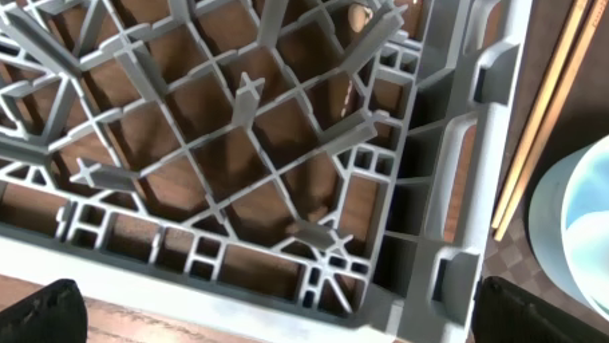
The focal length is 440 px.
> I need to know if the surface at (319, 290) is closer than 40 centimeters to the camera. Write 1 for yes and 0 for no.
1
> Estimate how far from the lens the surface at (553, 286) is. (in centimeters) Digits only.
29.7
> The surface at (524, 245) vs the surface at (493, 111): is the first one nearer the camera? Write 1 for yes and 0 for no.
0
